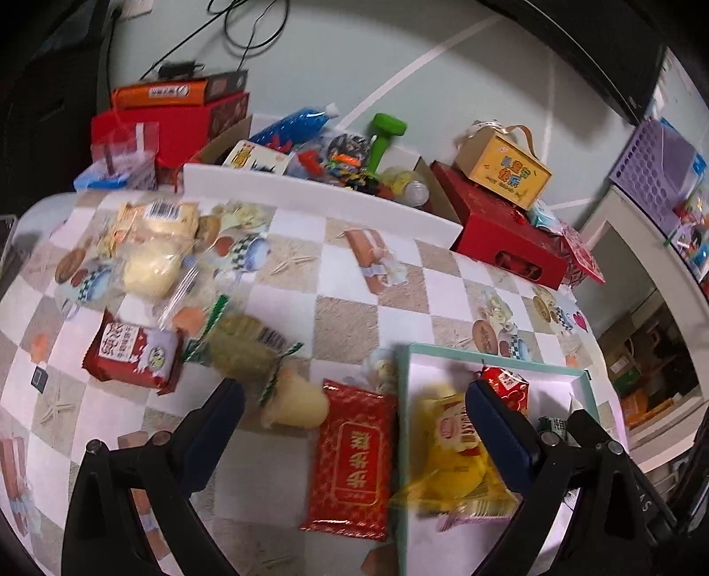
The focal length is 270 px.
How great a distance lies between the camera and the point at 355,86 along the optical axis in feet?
1.457

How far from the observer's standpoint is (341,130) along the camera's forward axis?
0.525 meters

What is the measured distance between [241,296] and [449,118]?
586mm

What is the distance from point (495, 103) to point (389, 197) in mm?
381

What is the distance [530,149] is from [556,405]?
57.7 cm

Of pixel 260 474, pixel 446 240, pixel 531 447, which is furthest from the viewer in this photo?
pixel 446 240

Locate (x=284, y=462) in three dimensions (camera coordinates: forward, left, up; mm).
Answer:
(160, 47, -108)

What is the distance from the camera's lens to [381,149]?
1.695ft

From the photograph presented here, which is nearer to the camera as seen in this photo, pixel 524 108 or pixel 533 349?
pixel 533 349

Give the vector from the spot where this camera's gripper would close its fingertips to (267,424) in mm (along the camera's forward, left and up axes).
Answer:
(32, 56, -44)

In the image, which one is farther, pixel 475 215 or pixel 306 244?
pixel 475 215

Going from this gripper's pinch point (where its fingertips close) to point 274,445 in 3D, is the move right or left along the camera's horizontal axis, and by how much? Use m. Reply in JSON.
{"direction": "left", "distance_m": 0.055}

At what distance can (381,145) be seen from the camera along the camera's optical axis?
1.676 ft

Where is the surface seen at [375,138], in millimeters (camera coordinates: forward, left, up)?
(499, -46, 351)

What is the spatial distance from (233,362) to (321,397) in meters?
0.066

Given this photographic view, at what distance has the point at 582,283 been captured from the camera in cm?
91.0

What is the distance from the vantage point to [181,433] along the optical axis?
2.61 inches

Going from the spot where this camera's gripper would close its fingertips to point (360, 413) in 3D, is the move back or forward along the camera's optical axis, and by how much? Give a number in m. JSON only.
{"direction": "forward", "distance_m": 0.061}

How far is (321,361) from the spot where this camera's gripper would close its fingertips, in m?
0.093

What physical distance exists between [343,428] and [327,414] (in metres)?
0.017

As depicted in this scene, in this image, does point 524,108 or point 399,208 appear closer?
point 399,208

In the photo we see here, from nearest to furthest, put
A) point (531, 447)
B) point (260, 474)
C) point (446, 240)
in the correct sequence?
point (531, 447) < point (260, 474) < point (446, 240)

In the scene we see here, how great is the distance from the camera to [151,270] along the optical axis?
0.542 ft

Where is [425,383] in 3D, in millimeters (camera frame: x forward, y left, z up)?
(228, -64, -69)

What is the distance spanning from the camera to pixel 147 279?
164mm

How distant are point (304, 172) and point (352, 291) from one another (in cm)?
29.4

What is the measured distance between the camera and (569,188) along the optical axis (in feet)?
1.893
